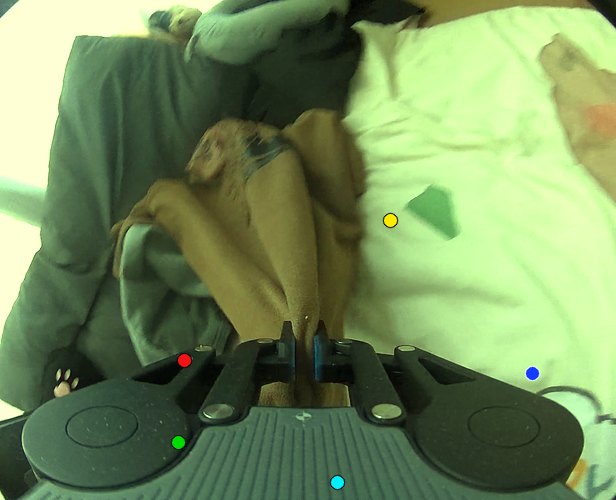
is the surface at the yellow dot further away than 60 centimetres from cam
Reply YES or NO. NO
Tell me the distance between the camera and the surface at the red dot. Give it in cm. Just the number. 7.9
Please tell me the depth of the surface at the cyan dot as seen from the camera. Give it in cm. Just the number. 3.7
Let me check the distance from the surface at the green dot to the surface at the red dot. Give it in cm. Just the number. 3.9
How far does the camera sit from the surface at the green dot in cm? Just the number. 4.3
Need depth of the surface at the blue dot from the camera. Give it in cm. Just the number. 13.4
